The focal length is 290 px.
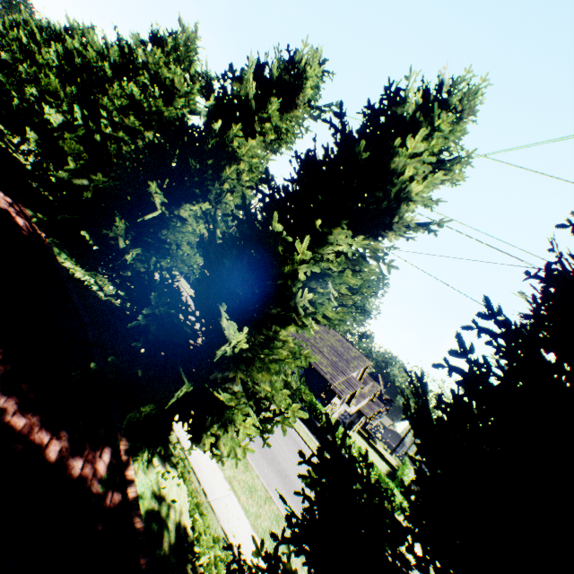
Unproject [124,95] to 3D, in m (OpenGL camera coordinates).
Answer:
(-8.65, 10.18, -15.26)

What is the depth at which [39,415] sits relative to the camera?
388cm

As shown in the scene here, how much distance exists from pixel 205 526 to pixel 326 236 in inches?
252

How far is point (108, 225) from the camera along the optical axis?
8.05m

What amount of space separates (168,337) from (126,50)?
17.4m

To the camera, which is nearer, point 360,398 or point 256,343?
point 256,343

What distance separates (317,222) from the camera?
211 inches

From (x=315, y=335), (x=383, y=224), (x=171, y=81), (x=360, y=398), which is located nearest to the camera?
(x=383, y=224)

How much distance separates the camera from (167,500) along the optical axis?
480cm

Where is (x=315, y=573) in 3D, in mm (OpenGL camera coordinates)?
(276, -2802, -2807)

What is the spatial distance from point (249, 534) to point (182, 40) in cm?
2239

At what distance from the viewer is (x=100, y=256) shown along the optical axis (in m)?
9.41

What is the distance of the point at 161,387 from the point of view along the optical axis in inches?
188

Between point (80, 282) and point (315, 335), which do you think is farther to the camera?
point (315, 335)

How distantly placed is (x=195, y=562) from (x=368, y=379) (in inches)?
1331

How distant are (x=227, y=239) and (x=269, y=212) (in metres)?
1.12

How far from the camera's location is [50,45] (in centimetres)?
2820

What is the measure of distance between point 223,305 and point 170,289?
56.9 inches

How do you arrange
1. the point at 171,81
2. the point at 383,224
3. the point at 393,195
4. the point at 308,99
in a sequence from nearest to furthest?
the point at 393,195, the point at 383,224, the point at 308,99, the point at 171,81

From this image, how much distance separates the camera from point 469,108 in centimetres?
729

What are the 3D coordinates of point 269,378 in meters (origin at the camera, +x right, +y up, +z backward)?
(-0.29, -1.51, -4.71)

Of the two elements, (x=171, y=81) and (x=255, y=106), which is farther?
(x=171, y=81)

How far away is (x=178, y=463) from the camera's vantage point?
18.8ft
